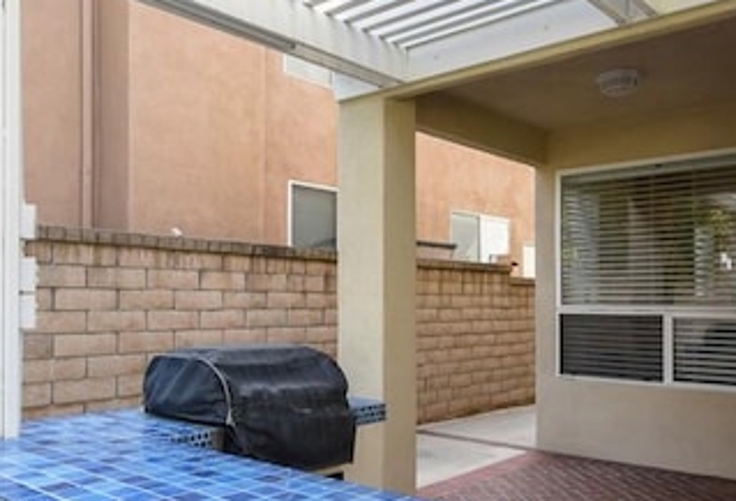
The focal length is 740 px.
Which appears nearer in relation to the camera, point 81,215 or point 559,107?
point 559,107

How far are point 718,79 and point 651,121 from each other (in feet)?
3.75

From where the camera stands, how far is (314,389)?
3.38 meters

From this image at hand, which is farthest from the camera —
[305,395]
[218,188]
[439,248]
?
[439,248]

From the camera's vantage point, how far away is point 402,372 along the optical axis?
5020 millimetres

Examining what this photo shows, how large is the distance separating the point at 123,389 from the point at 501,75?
3.54m

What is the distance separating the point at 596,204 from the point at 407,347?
322 cm

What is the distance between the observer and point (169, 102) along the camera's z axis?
8.28 m

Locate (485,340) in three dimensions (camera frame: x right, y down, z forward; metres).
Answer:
(1.60, 1.24, 10.18)

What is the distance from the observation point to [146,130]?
8028mm

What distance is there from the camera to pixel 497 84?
5716 mm

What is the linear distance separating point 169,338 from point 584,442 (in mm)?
4146

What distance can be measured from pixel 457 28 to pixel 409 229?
1.38 meters

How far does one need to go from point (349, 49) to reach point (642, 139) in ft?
11.8

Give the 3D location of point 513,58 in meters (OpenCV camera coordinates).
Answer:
(0.86, -1.14, 4.46)

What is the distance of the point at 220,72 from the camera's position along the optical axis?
349 inches

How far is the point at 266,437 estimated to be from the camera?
309 centimetres

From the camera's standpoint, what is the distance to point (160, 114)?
8.18m

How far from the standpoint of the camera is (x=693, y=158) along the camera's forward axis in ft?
21.8

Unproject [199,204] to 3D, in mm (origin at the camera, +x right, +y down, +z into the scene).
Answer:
(-1960, -531, 8496)

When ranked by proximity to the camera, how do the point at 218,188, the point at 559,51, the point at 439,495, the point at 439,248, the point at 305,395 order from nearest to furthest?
the point at 305,395 < the point at 559,51 < the point at 439,495 < the point at 218,188 < the point at 439,248

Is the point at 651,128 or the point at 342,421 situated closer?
the point at 342,421

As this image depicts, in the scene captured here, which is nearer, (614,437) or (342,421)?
(342,421)
